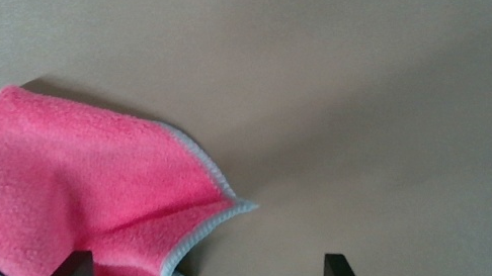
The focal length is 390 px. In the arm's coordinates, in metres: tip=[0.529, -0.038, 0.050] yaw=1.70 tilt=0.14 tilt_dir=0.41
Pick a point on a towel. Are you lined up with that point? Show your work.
Towel: at (44, 177)
Where the gripper would land: (213, 202)
Gap right in the image ≈ -0.084 m
Gap up in the image ≈ 0.022 m
Image right, in the arm's axes = (cos(yaw), sin(yaw)) = (cos(1.70), sin(1.70)) = (-0.129, 0.992)
Image up, in the arm's axes = (-sin(yaw), cos(yaw)) = (-0.992, -0.129)
Move = gap right × image right + gap up × image up = -0.084 × (-0.129, 0.992) + 0.022 × (-0.992, -0.129) = (-0.011, -0.086) m
Target = tip + move = (0.529, -0.038) + (-0.011, -0.086) = (0.518, -0.124) m
Length of the move = √((-0.011)² + (-0.086)²) = 0.087 m
Lined up (within 0.02 m)? 0.087 ≥ 0.02, so no
